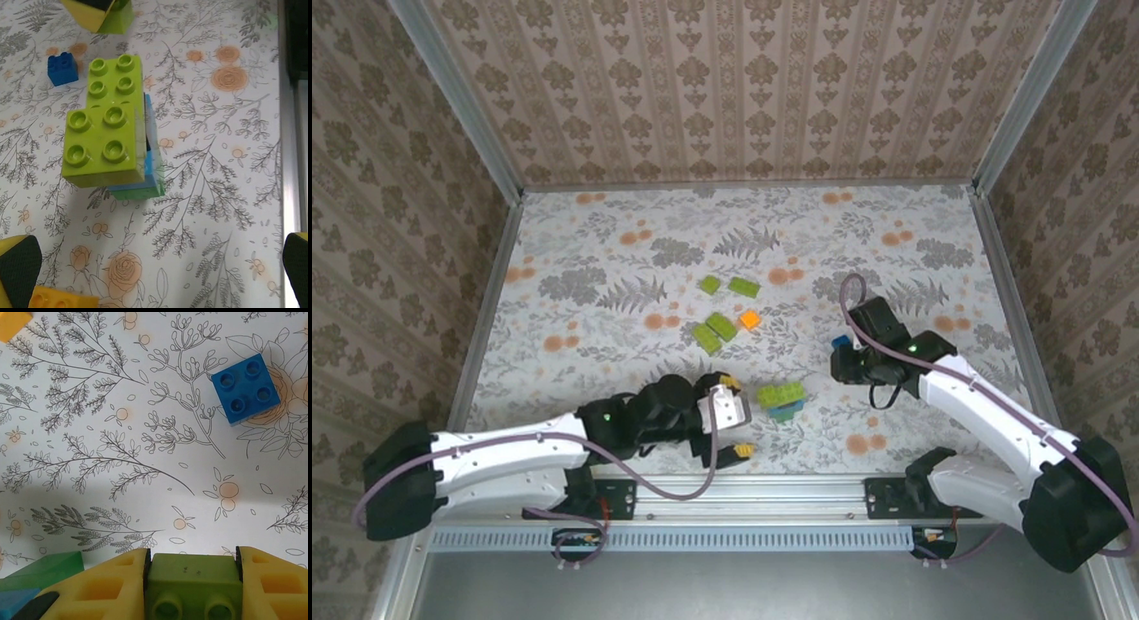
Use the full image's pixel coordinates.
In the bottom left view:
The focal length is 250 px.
gripper aperture needed for the blue brick at [248, 388] (cm)? No need to be exact. 3 centimeters
